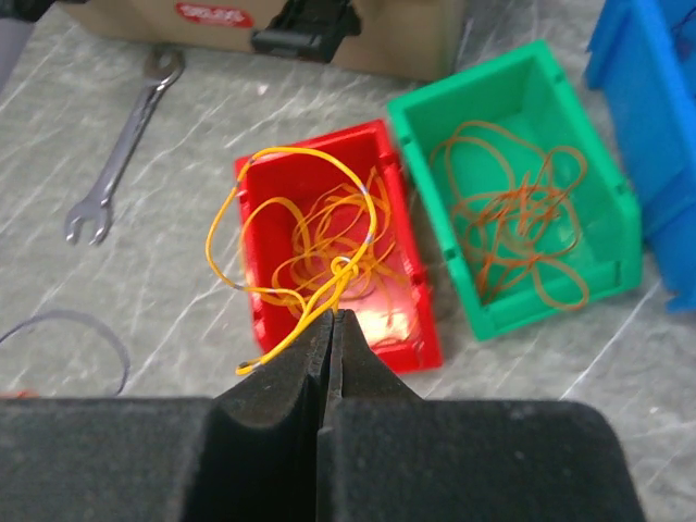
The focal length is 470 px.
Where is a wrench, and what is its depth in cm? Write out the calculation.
Position in the image: (91, 209)
Opposite edges: (88, 221), (167, 50)
Size in pixels = √((167 − 88)² + (221 − 50)²) = 188 px
Actual size ≈ 19.8 cm
Depth = focal length × actual size ÷ size in pixels = 470 × 19.8 ÷ 188 = 49.5 cm
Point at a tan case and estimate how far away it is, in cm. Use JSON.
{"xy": [406, 44], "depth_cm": 36.9}
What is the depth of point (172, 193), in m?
0.461
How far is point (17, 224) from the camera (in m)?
0.494
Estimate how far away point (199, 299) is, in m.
0.427
